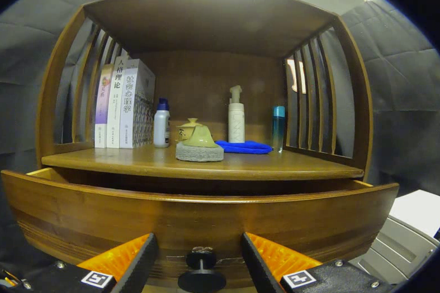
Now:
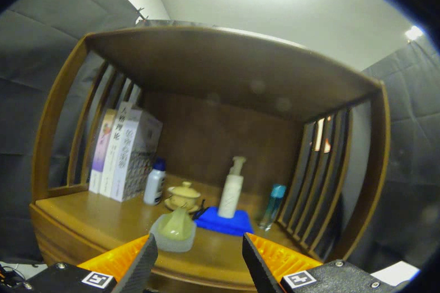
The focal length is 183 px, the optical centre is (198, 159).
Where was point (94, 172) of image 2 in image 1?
[98, 125]
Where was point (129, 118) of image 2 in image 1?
[127, 67]
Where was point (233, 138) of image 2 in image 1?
[223, 78]
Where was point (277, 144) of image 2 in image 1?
[264, 79]
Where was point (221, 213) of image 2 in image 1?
[232, 140]
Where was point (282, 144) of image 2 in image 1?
[268, 79]
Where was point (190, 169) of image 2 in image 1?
[190, 112]
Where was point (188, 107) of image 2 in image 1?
[174, 60]
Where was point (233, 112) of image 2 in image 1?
[217, 57]
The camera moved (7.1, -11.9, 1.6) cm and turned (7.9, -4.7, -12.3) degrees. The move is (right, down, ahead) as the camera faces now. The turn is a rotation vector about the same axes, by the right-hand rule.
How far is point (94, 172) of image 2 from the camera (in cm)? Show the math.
Match in image 1: (98, 125)
Lens distortion: too large to triangulate
Estimated depth ≈ 39.7 cm
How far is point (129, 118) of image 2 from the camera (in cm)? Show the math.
Match in image 1: (127, 67)
Lens distortion: too large to triangulate
Estimated depth ≈ 38.8 cm
